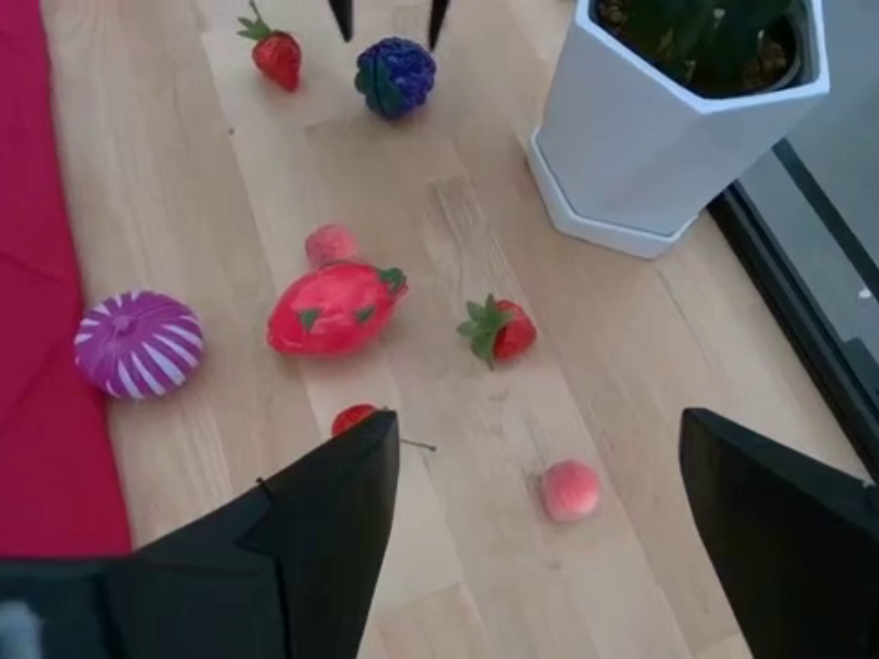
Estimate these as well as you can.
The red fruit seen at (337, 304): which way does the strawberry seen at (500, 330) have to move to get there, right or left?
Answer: left
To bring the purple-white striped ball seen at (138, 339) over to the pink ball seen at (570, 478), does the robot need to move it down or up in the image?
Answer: down
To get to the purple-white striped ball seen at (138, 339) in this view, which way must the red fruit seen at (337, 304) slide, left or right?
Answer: left
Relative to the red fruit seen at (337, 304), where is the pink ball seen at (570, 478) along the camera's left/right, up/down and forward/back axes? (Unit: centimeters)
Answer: 11.8 centimeters right / 8.9 centimeters down / 0.8 centimeters forward
